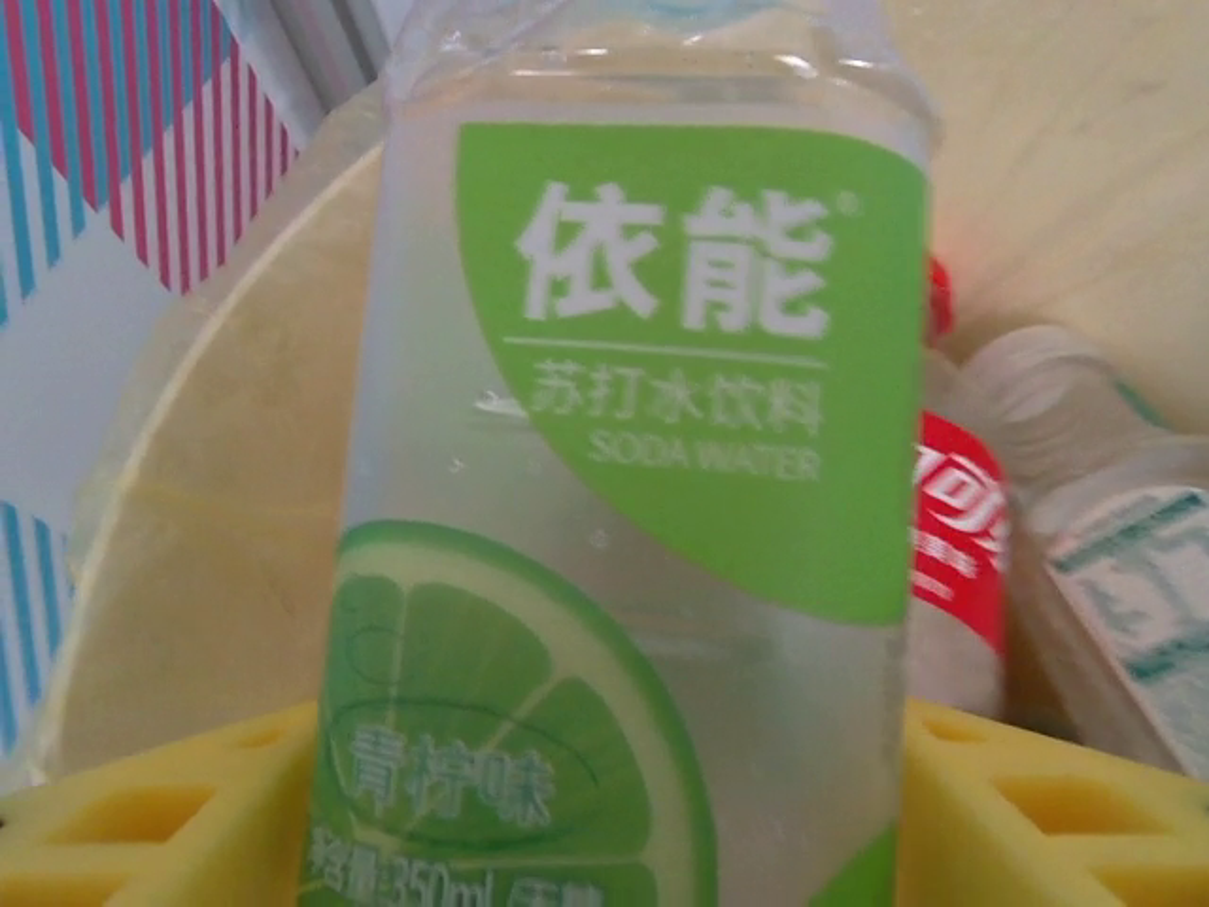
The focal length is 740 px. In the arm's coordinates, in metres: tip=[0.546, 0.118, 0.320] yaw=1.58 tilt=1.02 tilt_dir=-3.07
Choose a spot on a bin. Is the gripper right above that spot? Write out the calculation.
Bin: at (208, 530)
Spot straight below the gripper: (600, 736)
Gap right in the image ≈ -0.069 m
Gap up in the image ≈ 0.039 m
Image right, in the arm's axes = (cos(yaw), sin(yaw)) = (cos(1.58), sin(1.58)) = (-0.009, 1.000)
Image up, in the arm's axes = (-sin(yaw), cos(yaw)) = (-1.000, -0.009)
Move = gap right * image right + gap up * image up = -0.069 * (-0.009, 1.000) + 0.039 * (-1.000, -0.009) = (-0.038, -0.069) m
Goal = tip + move = (0.546, 0.118) + (-0.038, -0.069) = (0.508, 0.049) m
Distance to move = sqrt((-0.038)^2 + (-0.069)^2) = 0.079 m
Lined up (within 0.02 m)? 0.079 >= 0.02, so no
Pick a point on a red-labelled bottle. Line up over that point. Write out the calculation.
Red-labelled bottle: at (960, 548)
Spot straight below the gripper: (600, 736)
Gap right in the image ≈ 0.066 m
Gap up in the image ≈ 0.040 m
Image right, in the arm's axes = (cos(yaw), sin(yaw)) = (cos(1.58), sin(1.58)) = (-0.009, 1.000)
Image up, in the arm's axes = (-sin(yaw), cos(yaw)) = (-1.000, -0.009)
Move = gap right * image right + gap up * image up = 0.066 * (-0.009, 1.000) + 0.040 * (-1.000, -0.009) = (-0.041, 0.066) m
Goal = tip + move = (0.546, 0.118) + (-0.041, 0.066) = (0.505, 0.184) m
Distance to move = sqrt((-0.041)^2 + 0.066^2) = 0.078 m
Lined up to begin with (within 0.02 m)? 0.078 >= 0.02, so no
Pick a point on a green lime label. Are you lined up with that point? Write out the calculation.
Green lime label: at (643, 473)
Spot straight below the gripper: (600, 736)
Gap right in the image ≈ 0.008 m
Gap up in the image ≈ 0.011 m
Image right, in the arm's axes = (cos(yaw), sin(yaw)) = (cos(1.58), sin(1.58)) = (-0.009, 1.000)
Image up, in the arm's axes = (-sin(yaw), cos(yaw)) = (-1.000, -0.009)
Move = gap right * image right + gap up * image up = 0.008 * (-0.009, 1.000) + 0.011 * (-1.000, -0.009) = (-0.011, 0.008) m
Goal = tip + move = (0.546, 0.118) + (-0.011, 0.008) = (0.535, 0.126) m
Distance to move = sqrt((-0.011)^2 + 0.008^2) = 0.014 m
Lined up (within 0.02 m)? 0.014 < 0.02, so yes
